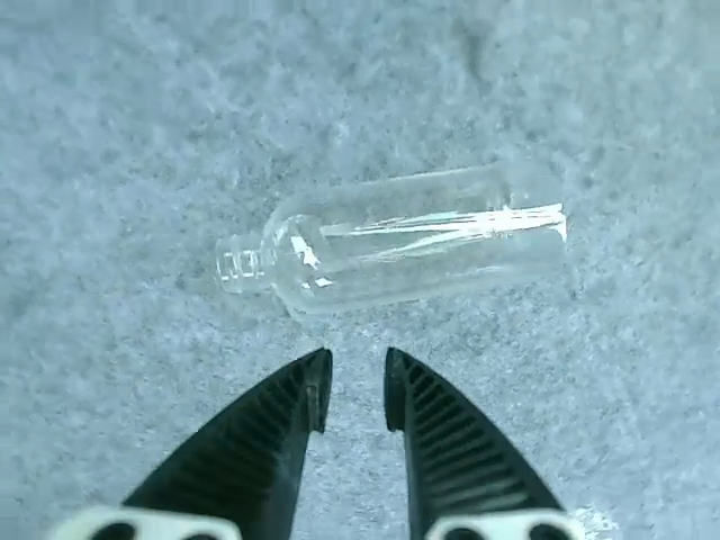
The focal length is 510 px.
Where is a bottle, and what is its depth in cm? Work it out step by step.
Location: (353, 246)
Edge pixels: (217, 268), (562, 213)
Size in the image = √((562 − 217)² + (268 − 213)²) = 349 px
Real size ≈ 13.6 cm
Depth = focal length × real size / size in the image = 510 × 13.6 / 349 = 19.9 cm
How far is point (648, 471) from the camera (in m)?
0.286
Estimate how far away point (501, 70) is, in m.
0.174
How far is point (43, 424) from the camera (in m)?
0.199
